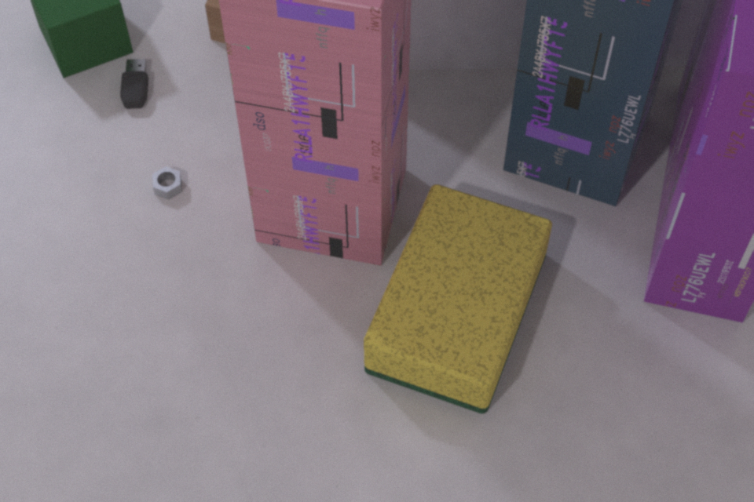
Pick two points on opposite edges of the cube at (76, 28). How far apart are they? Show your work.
Real size ≈ 5.0 cm
Edge pixels: (45, 39), (124, 13)
Apparent size = √((124 − 45)² + (39 − 13)²) = 83 px
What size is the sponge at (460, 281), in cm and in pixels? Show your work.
Real size ≈ 11.3 cm
Edge pixels: (419, 391), (491, 200)
Apparent size = √((491 − 419)² + (391 − 200)²) = 204 px
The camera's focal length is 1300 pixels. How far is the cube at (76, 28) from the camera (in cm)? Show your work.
Distance from the camera = focal length × real size / apparent size = 1300 × 5.0 / 83 = 78.3 cm
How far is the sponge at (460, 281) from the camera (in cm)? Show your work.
Distance from the camera = focal length × real size / apparent size = 1300 × 11.3 / 204 = 72.0 cm
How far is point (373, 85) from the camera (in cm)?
60.4
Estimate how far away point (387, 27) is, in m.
0.587
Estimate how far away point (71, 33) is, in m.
0.785
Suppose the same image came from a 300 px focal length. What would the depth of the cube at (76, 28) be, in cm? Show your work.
Distance from the camera = focal length × real size / apparent size = 300 × 5.0 / 83 = 18.1 cm
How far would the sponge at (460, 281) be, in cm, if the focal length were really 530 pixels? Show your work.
Distance from the camera = focal length × real size / apparent size = 530 × 11.3 / 204 = 29.4 cm
